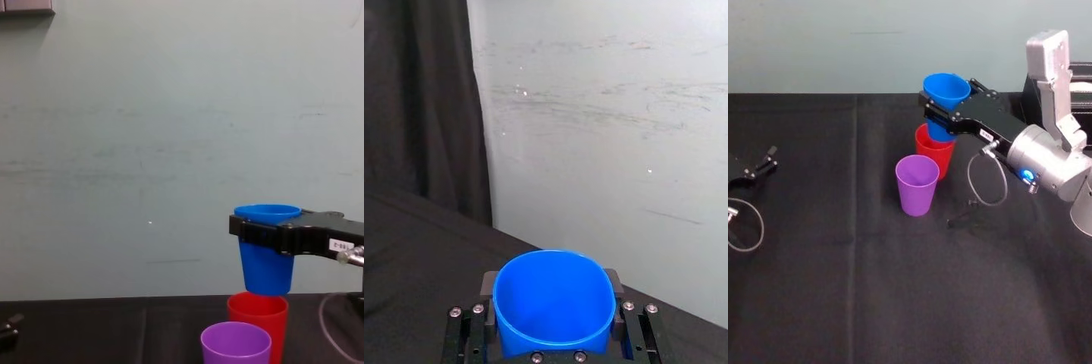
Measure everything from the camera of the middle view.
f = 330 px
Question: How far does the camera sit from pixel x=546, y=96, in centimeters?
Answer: 75.6 centimeters.

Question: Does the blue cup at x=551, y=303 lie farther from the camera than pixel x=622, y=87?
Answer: No.

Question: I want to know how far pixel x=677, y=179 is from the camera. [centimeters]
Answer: 63.8 centimeters.

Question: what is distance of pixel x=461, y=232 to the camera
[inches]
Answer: 21.9 inches.

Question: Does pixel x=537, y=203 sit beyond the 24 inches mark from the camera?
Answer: Yes.

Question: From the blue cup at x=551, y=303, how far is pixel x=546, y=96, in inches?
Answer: 24.8 inches.

